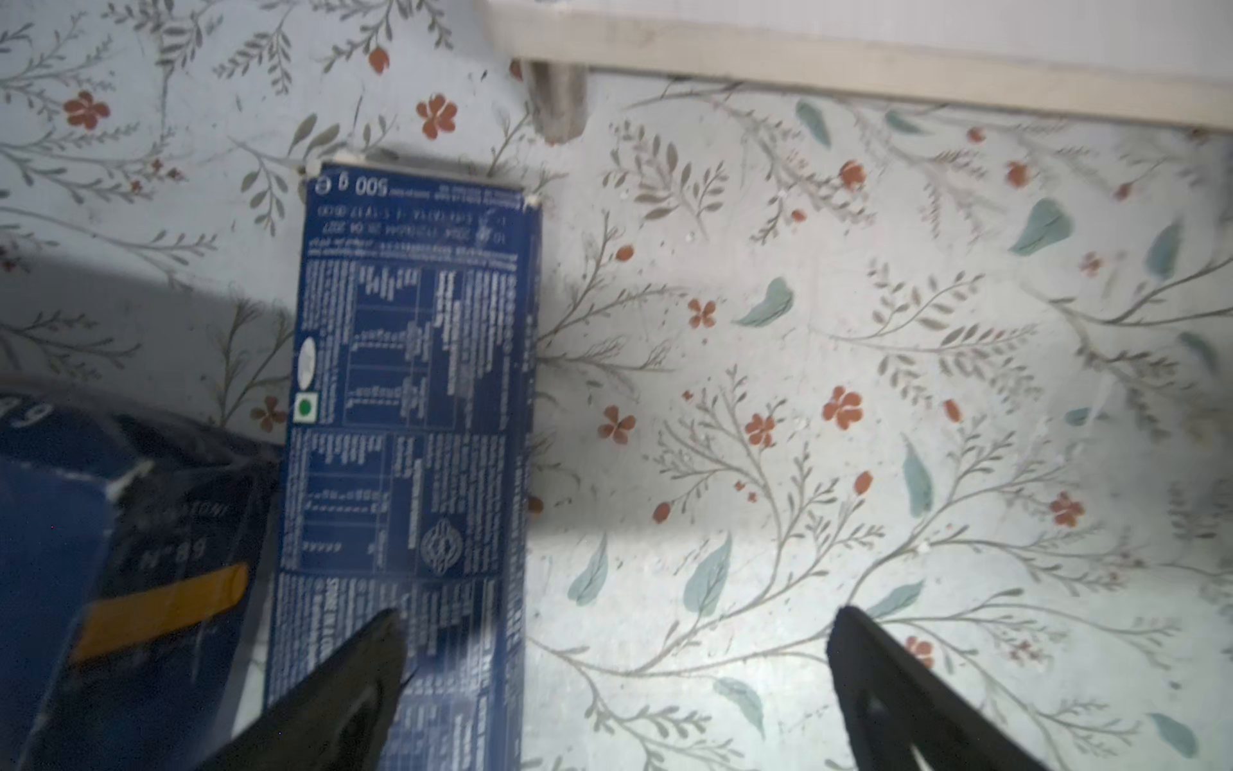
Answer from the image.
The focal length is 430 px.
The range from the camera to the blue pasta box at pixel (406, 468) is 12.8 centimetres.
